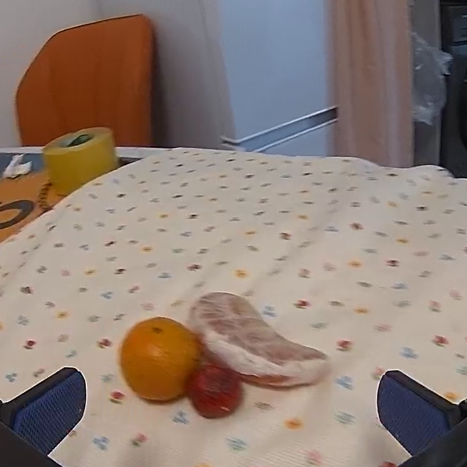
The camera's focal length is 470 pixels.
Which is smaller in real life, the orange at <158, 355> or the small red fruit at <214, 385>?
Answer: the small red fruit
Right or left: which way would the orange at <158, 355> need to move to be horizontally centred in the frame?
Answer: right
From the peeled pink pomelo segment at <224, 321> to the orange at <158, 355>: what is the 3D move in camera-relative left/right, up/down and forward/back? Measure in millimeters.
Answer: 30 millimeters left, 12 millimeters down and 32 millimeters back
